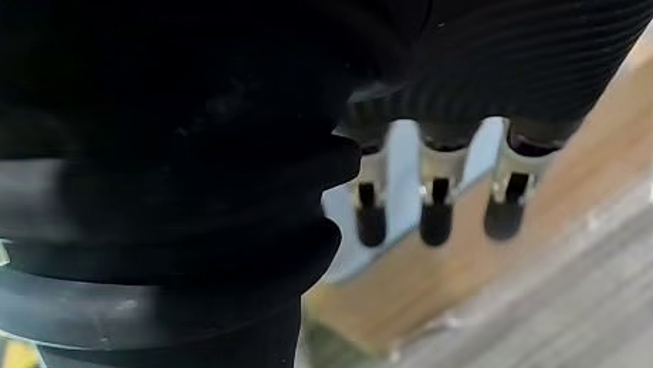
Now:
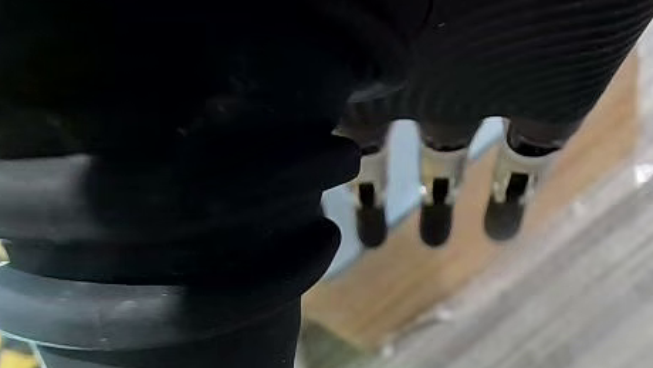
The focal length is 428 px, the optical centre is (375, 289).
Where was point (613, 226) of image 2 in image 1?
[628, 241]
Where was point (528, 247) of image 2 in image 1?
[540, 259]
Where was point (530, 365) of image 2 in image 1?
out of view
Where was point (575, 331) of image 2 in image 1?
[586, 345]
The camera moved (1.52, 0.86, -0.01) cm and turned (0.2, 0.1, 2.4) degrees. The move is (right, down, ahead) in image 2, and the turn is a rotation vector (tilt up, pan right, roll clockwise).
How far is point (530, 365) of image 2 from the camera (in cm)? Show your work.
Match in image 1: out of view, so can't triangulate
Depth ≈ 57.2 cm
